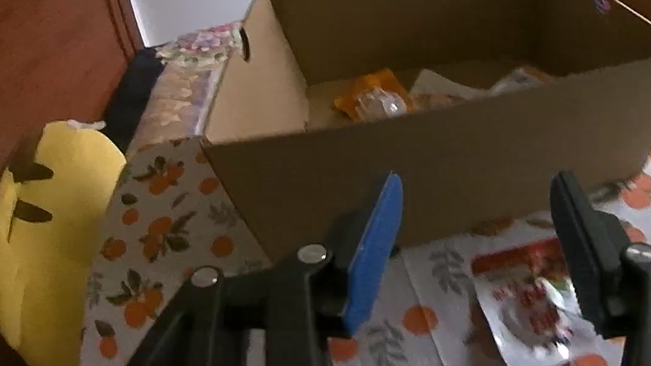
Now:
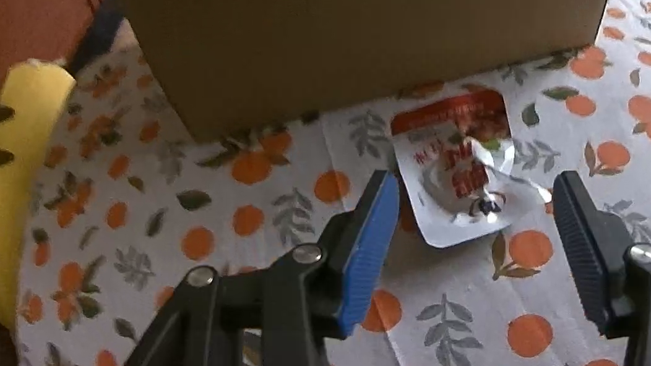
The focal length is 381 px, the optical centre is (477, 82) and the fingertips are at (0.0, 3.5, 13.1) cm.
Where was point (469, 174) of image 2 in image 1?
[544, 315]
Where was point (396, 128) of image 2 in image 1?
[476, 269]
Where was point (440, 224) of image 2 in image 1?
[521, 356]
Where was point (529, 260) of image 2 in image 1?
out of view
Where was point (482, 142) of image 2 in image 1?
[552, 282]
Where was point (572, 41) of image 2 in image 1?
[624, 172]
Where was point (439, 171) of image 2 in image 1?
[517, 310]
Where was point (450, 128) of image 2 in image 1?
[525, 270]
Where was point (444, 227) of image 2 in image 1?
[525, 359]
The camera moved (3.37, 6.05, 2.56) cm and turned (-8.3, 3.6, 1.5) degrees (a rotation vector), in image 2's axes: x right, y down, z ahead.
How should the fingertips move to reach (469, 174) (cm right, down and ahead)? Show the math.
Same point in image 1: (544, 315)
Lens distortion: too large to triangulate
Depth ≈ 18.3 cm
Right of the camera = (x - centre x) · depth / focal length = (469 - 477) · 18.3 / 381 = -0.4 cm
Down from the camera = (y - centre y) · depth / focal length = (174 - 82) · 18.3 / 381 = 4.4 cm
Offset = (right, down, depth) - fingertips = (-0.4, 4.4, 18.3) - (0.0, 3.5, 13.1) = (-0.4, 0.9, 5.2) cm
If I closed now, would that point be between the fingertips? no
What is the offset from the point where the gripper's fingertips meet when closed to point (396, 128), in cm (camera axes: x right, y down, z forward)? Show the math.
Same point in image 1: (476, 269)
Lens distortion: too large to triangulate
Depth ≈ 21.4 cm
Right of the camera ≈ -4.7 cm
Down from the camera ≈ 2.6 cm
Offset = (right, down, depth) - fingertips = (-4.7, 2.6, 21.4) - (0.0, 3.5, 13.1) = (-4.7, -0.9, 8.3) cm
If I closed now, would that point be between the fingertips? no
